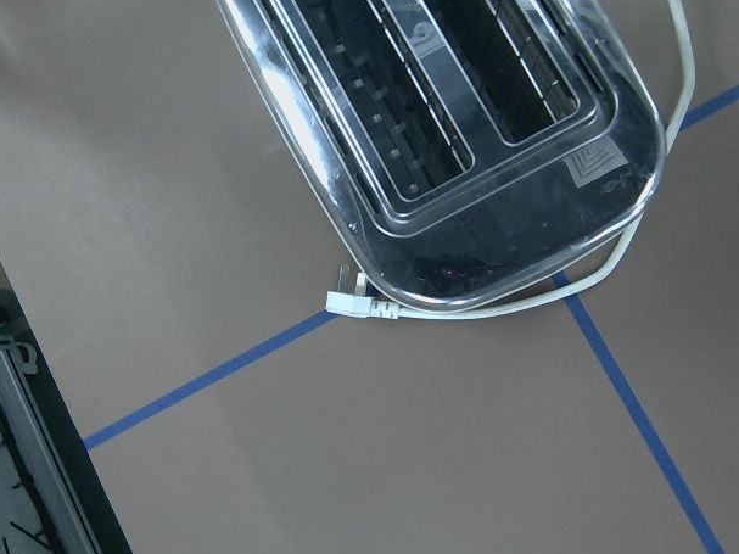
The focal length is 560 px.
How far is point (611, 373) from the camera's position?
41.2 centimetres

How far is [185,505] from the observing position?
443 millimetres

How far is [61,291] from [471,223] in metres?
0.375

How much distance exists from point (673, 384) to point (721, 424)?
4.2cm

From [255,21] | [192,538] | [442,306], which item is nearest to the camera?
[442,306]

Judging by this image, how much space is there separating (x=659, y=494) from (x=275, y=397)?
0.290 metres

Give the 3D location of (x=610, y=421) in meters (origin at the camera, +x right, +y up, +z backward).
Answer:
(0.175, -0.105, -0.410)

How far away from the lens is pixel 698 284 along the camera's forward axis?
0.410 meters

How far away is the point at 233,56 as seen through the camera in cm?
46.6

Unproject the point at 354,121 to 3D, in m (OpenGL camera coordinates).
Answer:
(-0.007, 0.072, -0.261)

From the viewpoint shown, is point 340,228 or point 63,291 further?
point 63,291

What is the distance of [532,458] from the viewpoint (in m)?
0.415

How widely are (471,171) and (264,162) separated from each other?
0.245m

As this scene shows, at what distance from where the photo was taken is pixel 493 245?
0.817ft

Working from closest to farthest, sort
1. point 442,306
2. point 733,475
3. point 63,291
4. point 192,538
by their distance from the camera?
point 442,306
point 733,475
point 192,538
point 63,291

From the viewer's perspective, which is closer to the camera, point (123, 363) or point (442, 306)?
point (442, 306)

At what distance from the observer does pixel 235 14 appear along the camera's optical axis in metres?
0.276

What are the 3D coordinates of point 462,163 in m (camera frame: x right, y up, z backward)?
(0.046, 0.056, -0.283)

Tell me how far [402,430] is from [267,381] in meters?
0.112

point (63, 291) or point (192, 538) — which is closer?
point (192, 538)

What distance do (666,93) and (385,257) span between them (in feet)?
0.983

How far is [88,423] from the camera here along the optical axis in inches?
18.03

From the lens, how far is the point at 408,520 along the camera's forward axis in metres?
0.422
